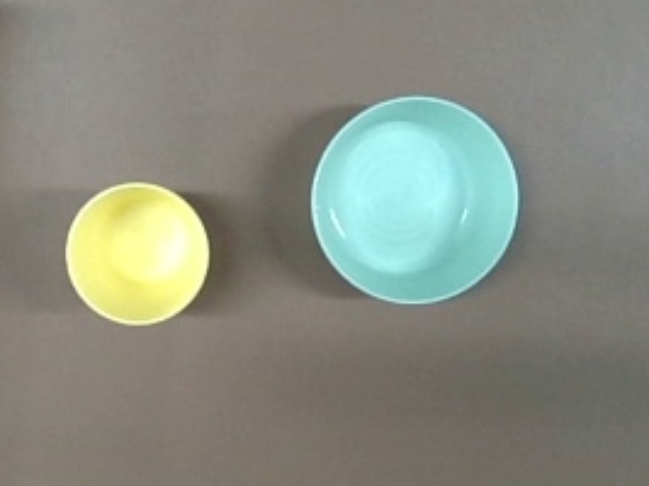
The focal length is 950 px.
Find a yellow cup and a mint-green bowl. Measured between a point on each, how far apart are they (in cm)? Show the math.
Yellow cup: at (137, 253), depth ≈ 58.8 cm
Mint-green bowl: at (416, 200), depth ≈ 58.9 cm
Gap across the image ≈ 17.7 cm
Depth gap = 58.9 − 58.8 = 0.1 cm
Distance = √(gap across the image² + depth gap²) = √(17.7² + 0.1²) = 17.7 cm
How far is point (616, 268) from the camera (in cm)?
59.3
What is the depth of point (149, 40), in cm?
58.3
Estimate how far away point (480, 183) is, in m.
0.57
